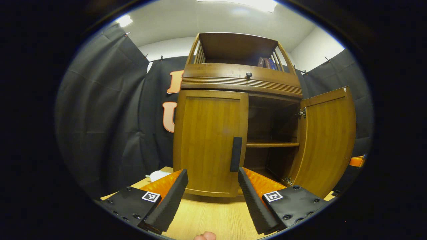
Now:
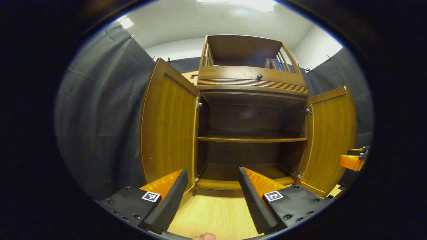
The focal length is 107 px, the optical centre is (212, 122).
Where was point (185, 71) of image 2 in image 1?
[177, 70]
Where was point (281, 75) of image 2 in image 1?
[274, 75]
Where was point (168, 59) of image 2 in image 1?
[161, 57]
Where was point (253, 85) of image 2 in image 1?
[241, 85]
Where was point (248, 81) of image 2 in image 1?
[236, 79]
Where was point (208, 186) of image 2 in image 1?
[191, 189]
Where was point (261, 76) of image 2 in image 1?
[250, 75]
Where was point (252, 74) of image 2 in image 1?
[240, 72]
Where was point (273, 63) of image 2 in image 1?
[266, 62]
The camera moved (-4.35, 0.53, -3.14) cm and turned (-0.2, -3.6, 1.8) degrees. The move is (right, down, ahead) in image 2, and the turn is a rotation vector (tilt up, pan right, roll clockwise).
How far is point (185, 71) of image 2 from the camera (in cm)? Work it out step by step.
Same point in image 1: (177, 70)
Lens distortion: too large to triangulate
Depth by eye ≈ 103.6 cm
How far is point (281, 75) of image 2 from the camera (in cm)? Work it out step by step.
Same point in image 1: (274, 75)
Lens distortion: too large to triangulate
Depth by eye ≈ 40.8 cm
